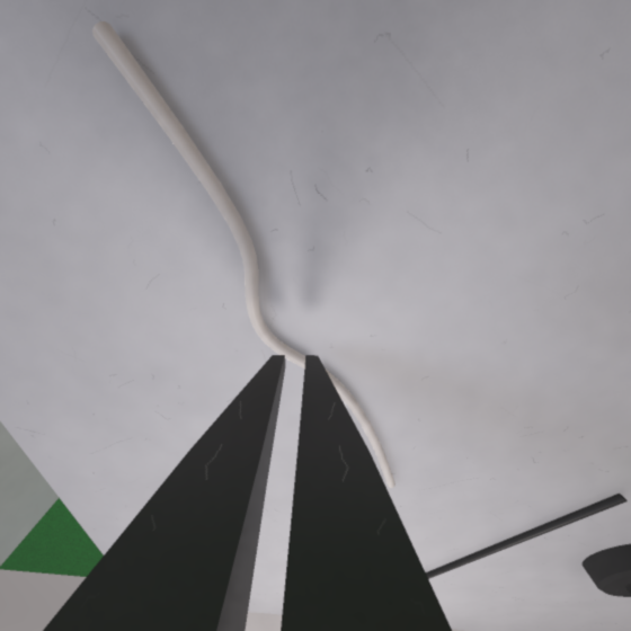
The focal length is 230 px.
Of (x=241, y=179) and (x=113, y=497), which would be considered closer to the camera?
(x=241, y=179)

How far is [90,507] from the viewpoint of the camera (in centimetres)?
24.1

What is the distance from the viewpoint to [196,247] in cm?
11.0

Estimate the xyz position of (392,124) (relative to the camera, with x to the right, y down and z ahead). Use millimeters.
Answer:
(29, -71, 86)

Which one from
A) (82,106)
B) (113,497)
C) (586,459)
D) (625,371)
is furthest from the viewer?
(113,497)

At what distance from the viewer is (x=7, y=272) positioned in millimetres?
118

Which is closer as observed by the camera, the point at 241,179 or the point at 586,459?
the point at 241,179

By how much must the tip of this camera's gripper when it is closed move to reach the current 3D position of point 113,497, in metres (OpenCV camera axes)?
(-0.190, 0.159, 0.120)

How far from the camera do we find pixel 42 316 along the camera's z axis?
131 millimetres

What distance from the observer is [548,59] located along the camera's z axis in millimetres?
77

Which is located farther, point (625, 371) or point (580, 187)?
point (625, 371)

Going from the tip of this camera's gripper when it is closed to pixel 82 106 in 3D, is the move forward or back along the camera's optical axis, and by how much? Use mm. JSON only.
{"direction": "back", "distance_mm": 24}

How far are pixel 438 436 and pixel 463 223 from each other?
0.487ft

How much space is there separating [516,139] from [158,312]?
0.585ft

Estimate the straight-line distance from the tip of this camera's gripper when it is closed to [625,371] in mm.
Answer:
195

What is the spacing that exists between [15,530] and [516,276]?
2.892 feet

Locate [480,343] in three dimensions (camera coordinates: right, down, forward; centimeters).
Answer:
(9.3, 1.6, 13.1)

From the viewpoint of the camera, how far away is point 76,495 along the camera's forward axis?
23.0 centimetres

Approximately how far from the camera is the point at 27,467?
0.461 metres

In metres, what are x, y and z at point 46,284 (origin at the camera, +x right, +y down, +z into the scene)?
(-0.140, -0.016, 0.121)

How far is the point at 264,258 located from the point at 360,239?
46 millimetres

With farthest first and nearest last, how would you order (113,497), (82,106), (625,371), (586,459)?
1. (113,497)
2. (586,459)
3. (625,371)
4. (82,106)

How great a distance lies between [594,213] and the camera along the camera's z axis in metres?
0.098

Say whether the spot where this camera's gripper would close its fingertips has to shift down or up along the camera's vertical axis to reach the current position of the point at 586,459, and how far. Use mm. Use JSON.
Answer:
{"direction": "down", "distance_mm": 89}

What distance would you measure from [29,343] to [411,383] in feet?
0.769

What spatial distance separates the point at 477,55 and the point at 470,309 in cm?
9.7

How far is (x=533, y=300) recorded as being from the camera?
117 millimetres
